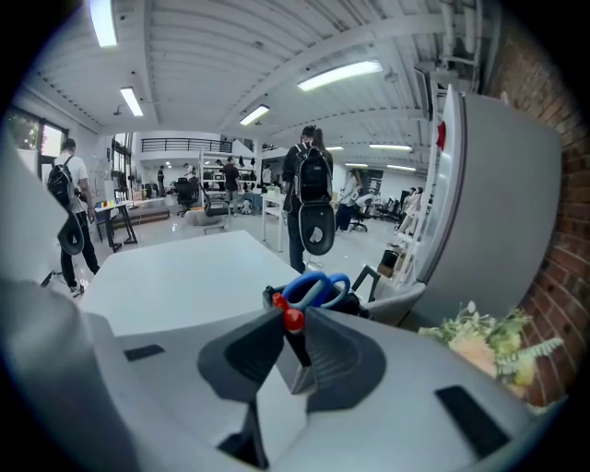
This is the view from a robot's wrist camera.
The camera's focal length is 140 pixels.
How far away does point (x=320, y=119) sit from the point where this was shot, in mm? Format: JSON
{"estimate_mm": 3047}
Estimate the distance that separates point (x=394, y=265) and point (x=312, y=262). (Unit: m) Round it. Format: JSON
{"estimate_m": 1.21}
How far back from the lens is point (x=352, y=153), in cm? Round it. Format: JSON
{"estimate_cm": 437}
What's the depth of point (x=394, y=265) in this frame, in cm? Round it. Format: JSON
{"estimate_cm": 175}
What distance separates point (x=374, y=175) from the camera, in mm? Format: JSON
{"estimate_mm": 4482}
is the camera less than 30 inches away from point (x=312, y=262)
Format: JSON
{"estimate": false}
